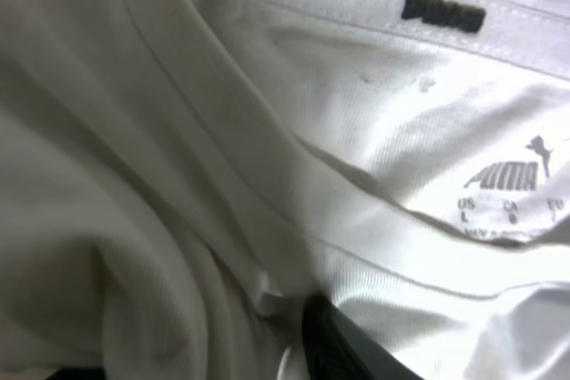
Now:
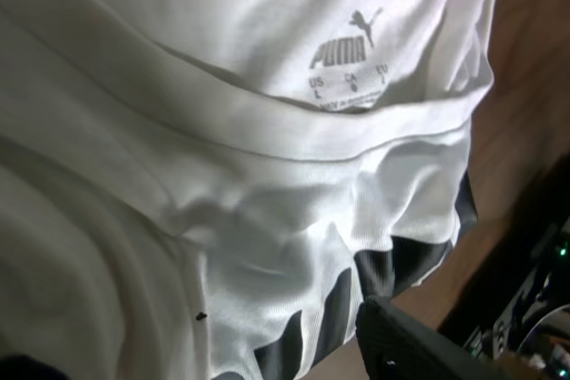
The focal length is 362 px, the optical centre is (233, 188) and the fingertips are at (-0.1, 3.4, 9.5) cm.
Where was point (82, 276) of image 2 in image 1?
[192, 340]
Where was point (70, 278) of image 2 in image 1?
[183, 338]
